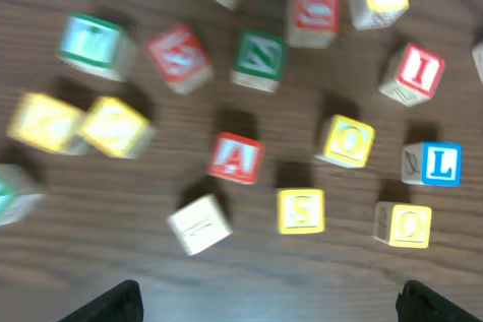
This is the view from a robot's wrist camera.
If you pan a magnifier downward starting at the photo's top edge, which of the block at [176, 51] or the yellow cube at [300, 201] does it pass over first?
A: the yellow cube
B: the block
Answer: B: the block
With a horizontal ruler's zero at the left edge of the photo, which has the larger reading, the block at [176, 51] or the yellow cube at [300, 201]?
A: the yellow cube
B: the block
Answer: A: the yellow cube
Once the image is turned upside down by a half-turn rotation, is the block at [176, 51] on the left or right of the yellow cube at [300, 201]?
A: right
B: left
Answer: A: right
